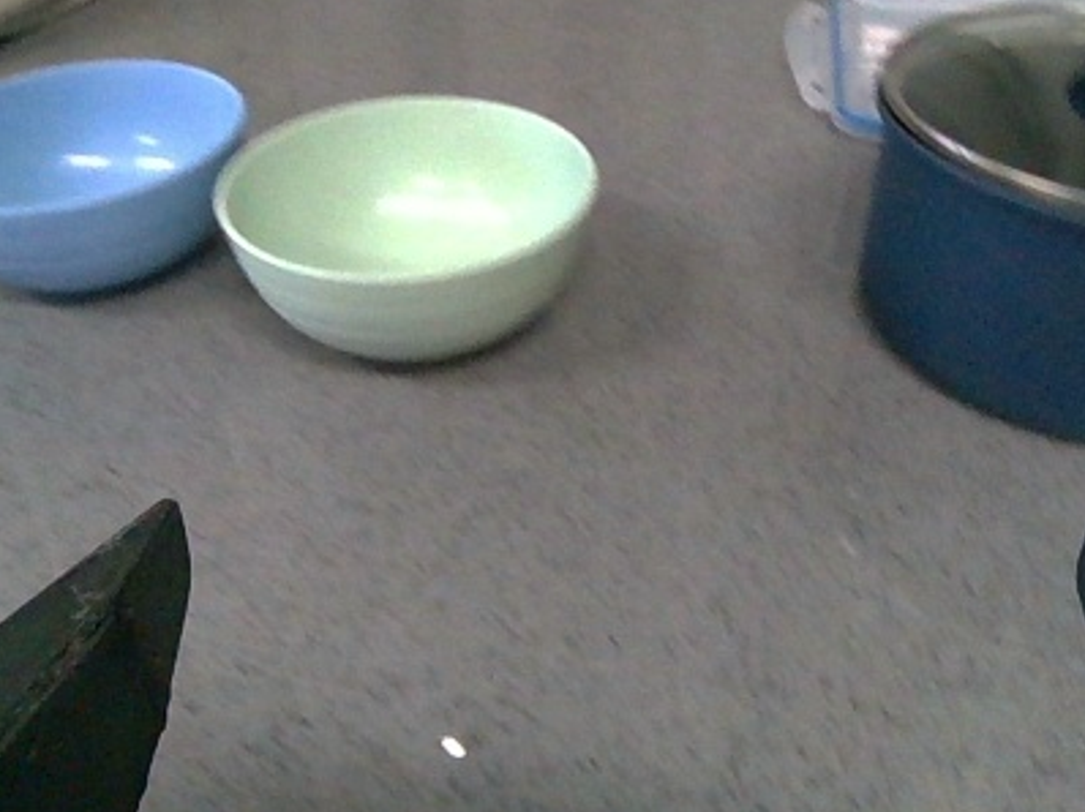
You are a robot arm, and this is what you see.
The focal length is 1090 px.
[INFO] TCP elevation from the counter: 16.0 centimetres.
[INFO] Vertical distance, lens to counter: 23.4 centimetres.
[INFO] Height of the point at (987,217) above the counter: 7.1 centimetres.
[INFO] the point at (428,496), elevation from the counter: 0.0 centimetres.
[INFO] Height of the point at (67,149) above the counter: 2.9 centimetres.
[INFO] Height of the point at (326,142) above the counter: 5.0 centimetres.
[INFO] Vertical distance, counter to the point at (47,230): 4.9 centimetres.
